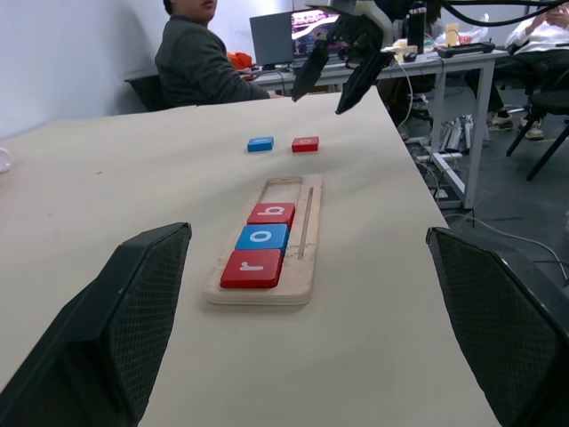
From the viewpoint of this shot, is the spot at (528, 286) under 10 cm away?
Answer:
Yes
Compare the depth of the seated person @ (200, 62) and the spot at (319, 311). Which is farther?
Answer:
The seated person @ (200, 62)
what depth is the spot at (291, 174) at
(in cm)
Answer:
33.8 cm
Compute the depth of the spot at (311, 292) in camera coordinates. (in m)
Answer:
0.180 m
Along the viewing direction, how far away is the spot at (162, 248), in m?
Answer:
0.079 m
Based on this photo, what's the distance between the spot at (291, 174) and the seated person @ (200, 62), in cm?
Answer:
77.4 cm
